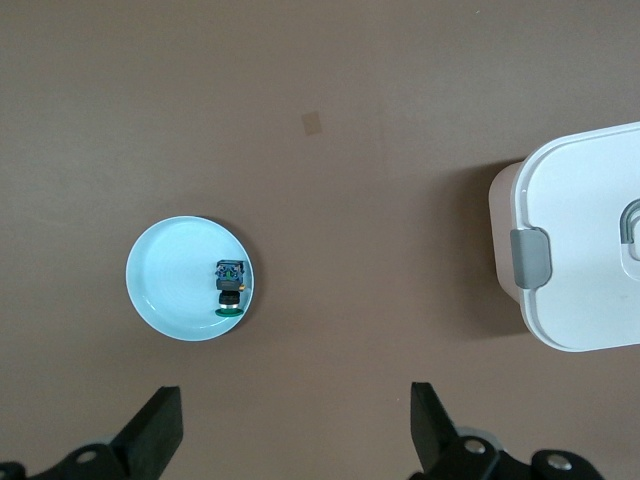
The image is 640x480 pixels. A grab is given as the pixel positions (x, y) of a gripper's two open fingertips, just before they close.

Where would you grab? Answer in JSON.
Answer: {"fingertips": [[216, 317], [230, 335]]}

